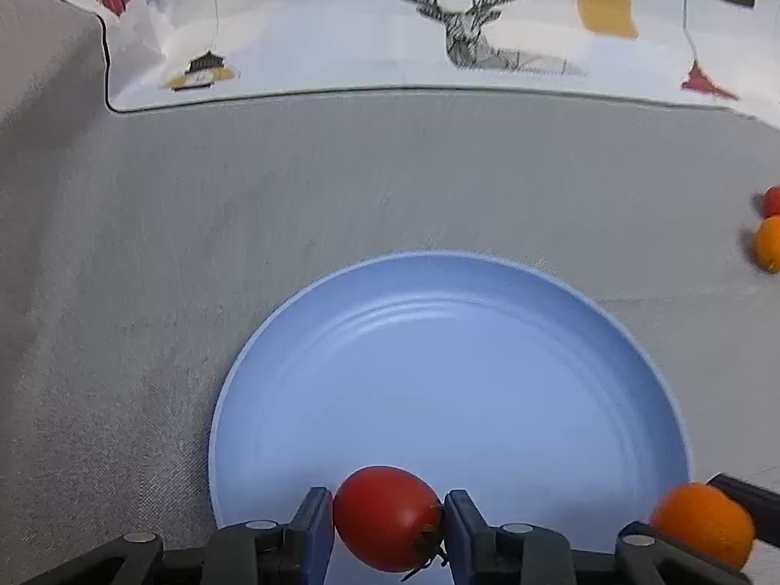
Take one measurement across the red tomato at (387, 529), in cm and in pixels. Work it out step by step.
True size: about 2.8 cm
Edges: (387, 467), (387, 572)
Apparent size = 572 - 467 = 105 px
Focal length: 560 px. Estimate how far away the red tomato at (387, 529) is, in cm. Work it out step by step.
Depth = focal length * true size / apparent size = 560 * 2.8 / 105 = 14.9 cm
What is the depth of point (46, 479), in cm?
20.7
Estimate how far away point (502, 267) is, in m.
0.258
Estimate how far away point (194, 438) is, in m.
0.224
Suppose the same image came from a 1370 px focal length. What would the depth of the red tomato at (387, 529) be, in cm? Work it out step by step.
Depth = focal length * true size / apparent size = 1370 * 2.8 / 105 = 36.5 cm
